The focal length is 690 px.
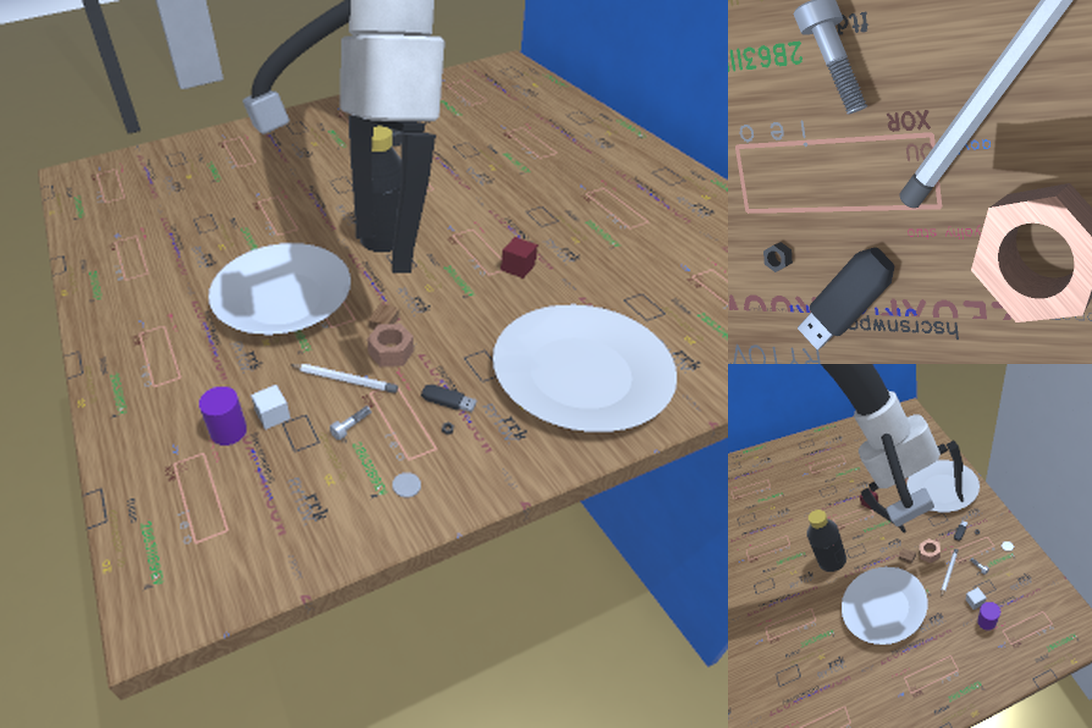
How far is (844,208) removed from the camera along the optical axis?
0.868 feet

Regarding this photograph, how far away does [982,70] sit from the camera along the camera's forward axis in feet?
0.756

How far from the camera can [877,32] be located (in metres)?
0.244

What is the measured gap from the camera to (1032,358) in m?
0.244
